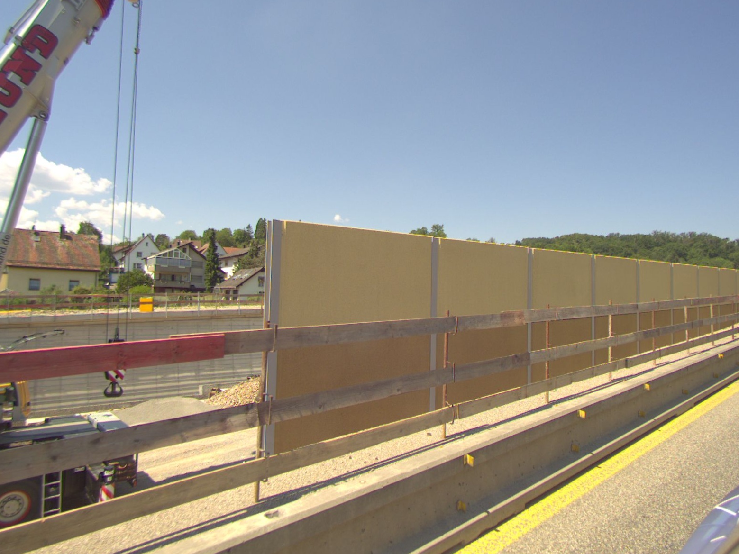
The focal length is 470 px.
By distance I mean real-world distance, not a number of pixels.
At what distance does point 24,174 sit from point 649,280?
2541 cm

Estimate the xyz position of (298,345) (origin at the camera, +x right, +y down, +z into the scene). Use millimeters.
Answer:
(-1487, 1382, 9845)

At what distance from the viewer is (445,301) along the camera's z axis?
43.1 ft

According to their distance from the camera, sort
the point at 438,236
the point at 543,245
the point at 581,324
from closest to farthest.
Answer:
the point at 438,236 < the point at 543,245 < the point at 581,324

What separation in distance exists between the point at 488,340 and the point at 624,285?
10.7 meters

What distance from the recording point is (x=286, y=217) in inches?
382

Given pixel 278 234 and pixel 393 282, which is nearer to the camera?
pixel 278 234

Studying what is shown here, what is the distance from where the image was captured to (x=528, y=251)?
16140 millimetres

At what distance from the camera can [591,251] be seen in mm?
19302

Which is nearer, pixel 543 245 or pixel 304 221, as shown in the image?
pixel 304 221

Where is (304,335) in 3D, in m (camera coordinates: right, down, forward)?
(-1.39, 1.19, 9.95)

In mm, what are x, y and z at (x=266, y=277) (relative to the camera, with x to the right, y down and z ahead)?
(-2100, -2, 9538)

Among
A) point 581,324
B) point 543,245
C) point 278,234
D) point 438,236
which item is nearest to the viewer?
point 278,234

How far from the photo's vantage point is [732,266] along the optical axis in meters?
34.5

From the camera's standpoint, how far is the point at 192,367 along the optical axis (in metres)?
29.3

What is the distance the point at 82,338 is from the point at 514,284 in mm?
23098

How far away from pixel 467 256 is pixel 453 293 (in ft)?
4.04

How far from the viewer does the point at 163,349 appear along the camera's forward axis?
28.3m

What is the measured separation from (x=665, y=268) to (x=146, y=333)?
95.9ft

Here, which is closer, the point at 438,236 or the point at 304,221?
the point at 304,221

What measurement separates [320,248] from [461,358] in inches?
223

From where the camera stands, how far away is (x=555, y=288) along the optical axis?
56.7ft

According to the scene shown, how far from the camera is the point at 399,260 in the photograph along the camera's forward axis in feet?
39.1
